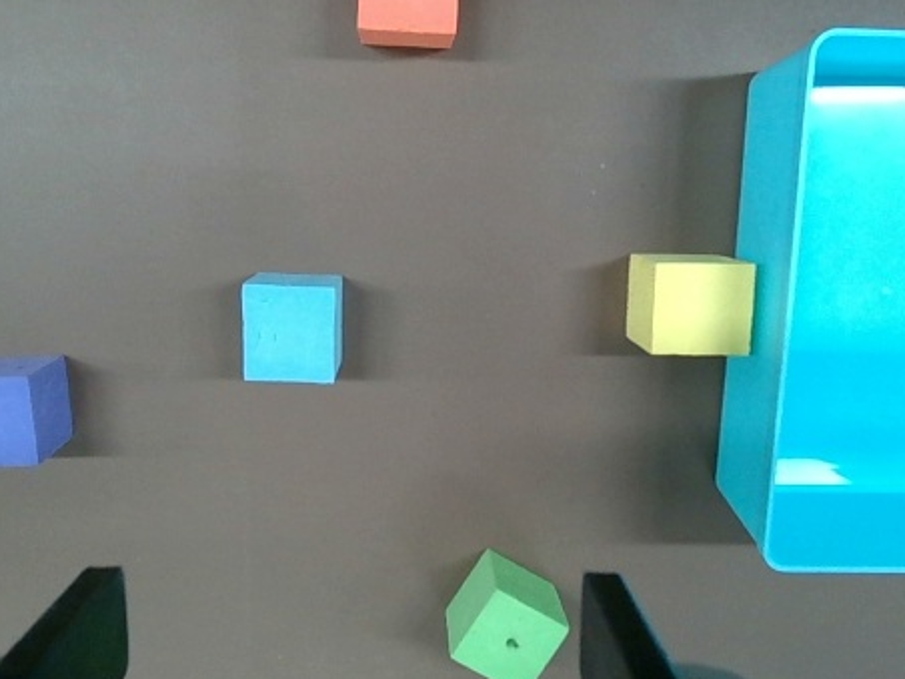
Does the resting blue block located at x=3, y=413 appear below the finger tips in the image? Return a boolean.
False.
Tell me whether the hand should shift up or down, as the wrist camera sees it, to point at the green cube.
Head down to aim at the green cube.
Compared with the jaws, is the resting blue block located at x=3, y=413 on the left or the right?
It's left for the resting blue block located at x=3, y=413.
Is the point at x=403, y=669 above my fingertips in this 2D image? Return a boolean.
False.
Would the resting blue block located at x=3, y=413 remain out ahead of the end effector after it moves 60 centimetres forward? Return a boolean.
False
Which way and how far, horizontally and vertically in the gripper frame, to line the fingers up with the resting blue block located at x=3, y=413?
The sideways and vertical offset from the gripper's axis to the resting blue block located at x=3, y=413 is 25.0 centimetres left and 4.7 centimetres down.
